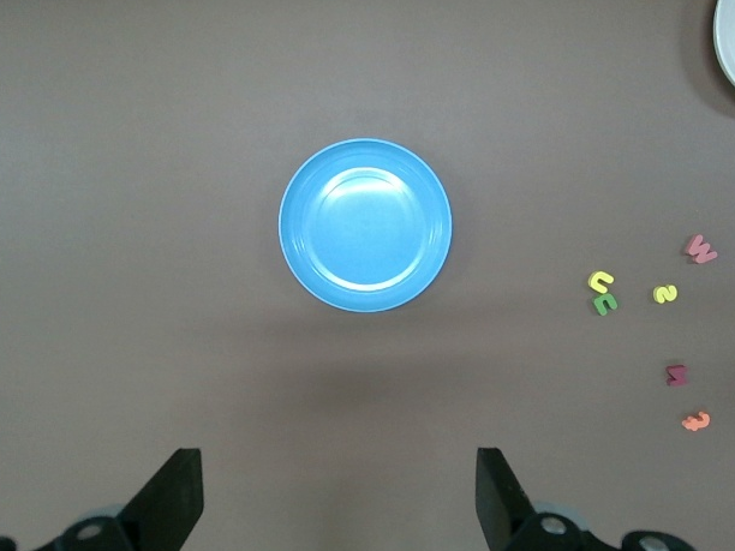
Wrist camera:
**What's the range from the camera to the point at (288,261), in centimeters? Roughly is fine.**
about 54 cm

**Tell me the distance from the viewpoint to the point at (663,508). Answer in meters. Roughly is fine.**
about 0.60 m

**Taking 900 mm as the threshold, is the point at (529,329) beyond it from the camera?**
nope

